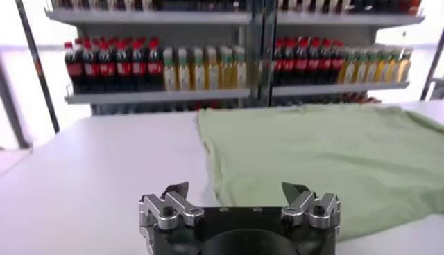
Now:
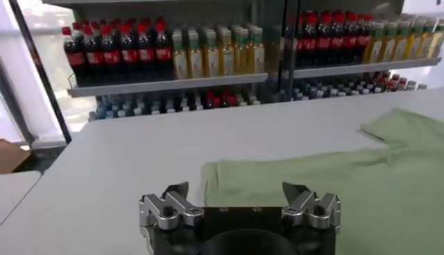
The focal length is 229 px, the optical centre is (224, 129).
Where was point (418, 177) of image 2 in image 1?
[342, 164]
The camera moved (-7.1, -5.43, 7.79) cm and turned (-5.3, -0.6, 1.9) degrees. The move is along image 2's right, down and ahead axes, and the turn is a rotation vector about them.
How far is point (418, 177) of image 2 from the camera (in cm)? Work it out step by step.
Same point in image 1: (342, 164)
Lens distortion: small
Without the rotation = (342, 164) rotated by (5.3, 0.6, -1.9) degrees = (345, 139)
Parallax in x = 345 - 418 = -73 px
Pixels from centre = 345 - 224 = 121 px
Depth = (focal length × move right - pixels from centre × move ahead) / parallax = (229 × (-7.1) - 121 × 7.79) / (-73) = (-1625.9 - 942.59) / (-73) = -2568.49 / (-73) = 35.2 cm
